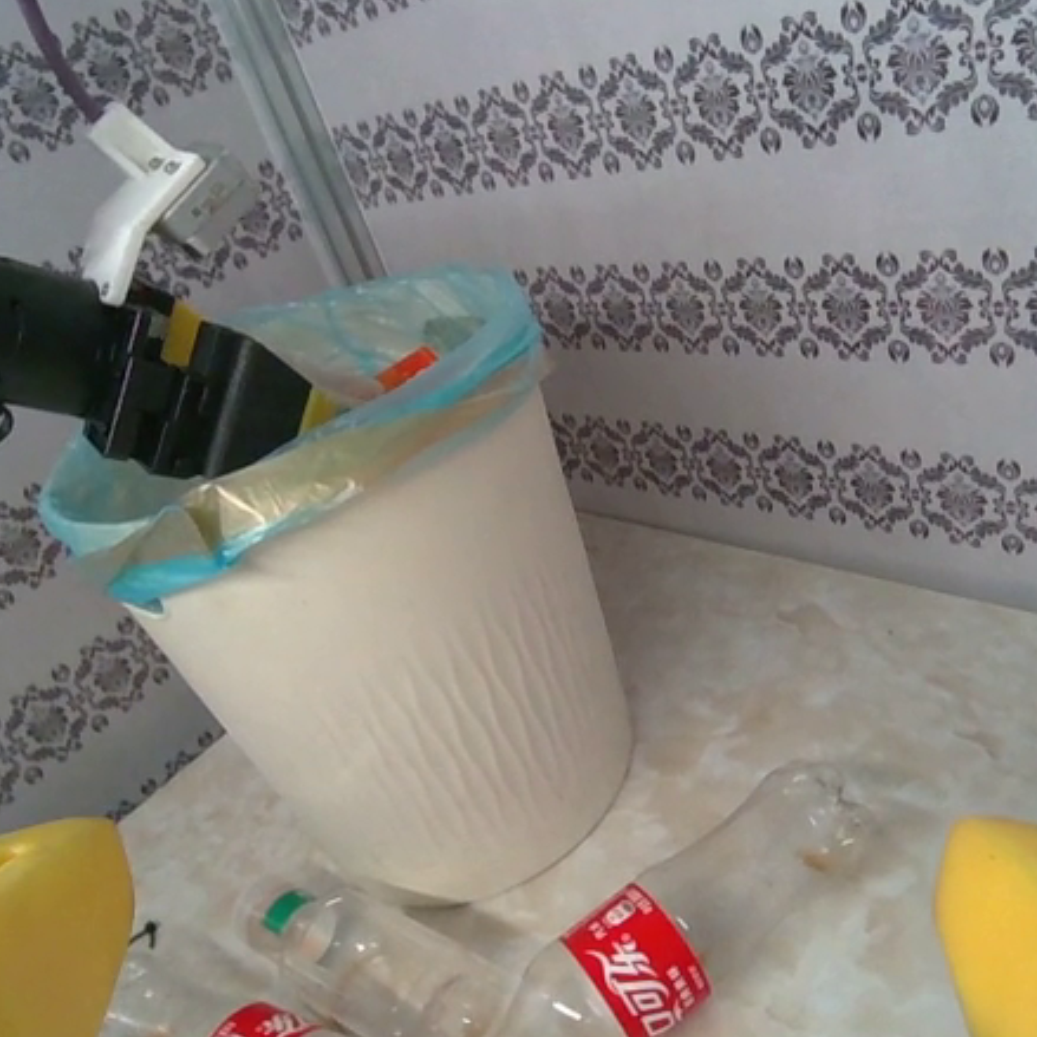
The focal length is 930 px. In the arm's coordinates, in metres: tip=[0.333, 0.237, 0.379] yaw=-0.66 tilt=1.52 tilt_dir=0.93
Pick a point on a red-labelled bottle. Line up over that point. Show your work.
Red-labelled bottle: pixel (636, 976)
Spot straight below the gripper: below the picture
Error right in the picture ≈ -0.052 m
Error up in the picture ≈ 0.196 m
Picture right, in the arm's axes = (cos(yaw), sin(yaw)) = (cos(-0.66), sin(-0.66)) = (0.790, -0.613)
Picture up, in the arm's axes = (-sin(yaw), cos(yaw)) = (0.613, 0.790)
Move = error right × picture right + error up × picture up = -0.052 × (0.790, -0.613) + 0.196 × (0.613, 0.790) = (0.079, 0.187) m
Goal = tip + move = (0.333, 0.237) + (0.079, 0.187) = (0.412, 0.424) m
Length of the move = √(0.079² + 0.187²) = 0.203 m
Lined up already (within 0.02 m)? 0.203 ≥ 0.02, so no
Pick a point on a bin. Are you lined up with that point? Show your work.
Bin: pixel (412, 646)
Spot straight below the gripper: below the picture
Error right in the picture ≈ -0.112 m
Error up in the picture ≈ 0.286 m
Picture right, in the arm's axes = (cos(yaw), sin(yaw)) = (cos(-0.66), sin(-0.66)) = (0.790, -0.613)
Picture up, in the arm's axes = (-sin(yaw), cos(yaw)) = (0.613, 0.790)
Move = error right × picture right + error up × picture up = -0.112 × (0.790, -0.613) + 0.286 × (0.613, 0.790) = (0.087, 0.295) m
Goal = tip + move = (0.333, 0.237) + (0.087, 0.295) = (0.420, 0.532) m
Length of the move = √(0.087² + 0.295²) = 0.308 m
Lined up (within 0.02 m)? 0.308 ≥ 0.02, so no
